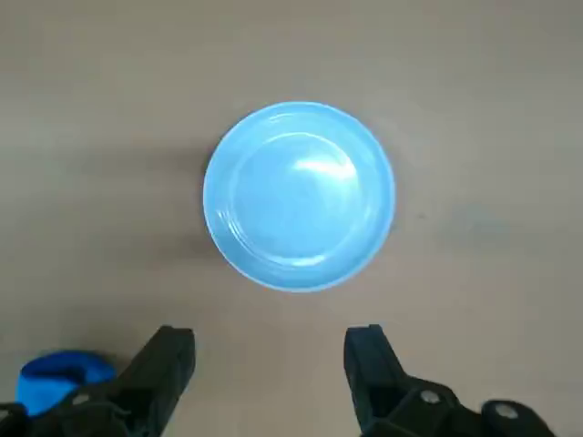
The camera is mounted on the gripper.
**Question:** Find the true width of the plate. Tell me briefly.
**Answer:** In reality, the plate is 19.8 cm wide.

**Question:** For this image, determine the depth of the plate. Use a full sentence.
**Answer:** The camera's distance to the plate comes out to 38.0 cm.

